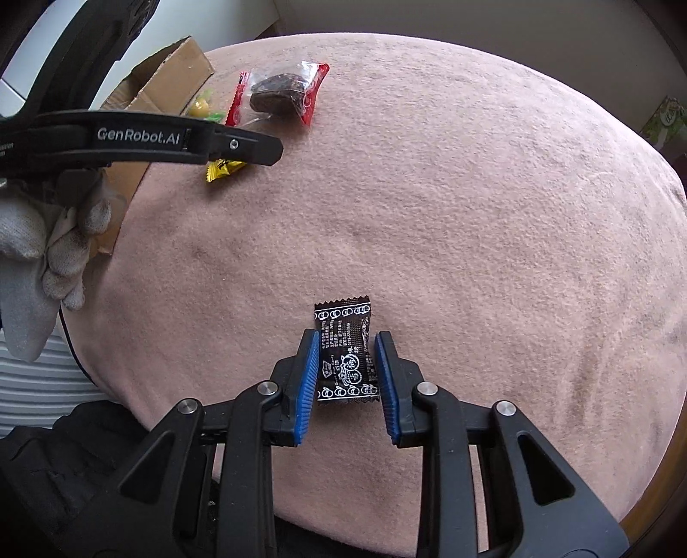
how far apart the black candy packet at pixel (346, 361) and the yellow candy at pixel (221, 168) 15 cm
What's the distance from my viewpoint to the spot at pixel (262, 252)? 15 cm
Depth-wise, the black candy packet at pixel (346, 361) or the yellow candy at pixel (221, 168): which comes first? the black candy packet
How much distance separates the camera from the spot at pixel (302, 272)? 14 cm
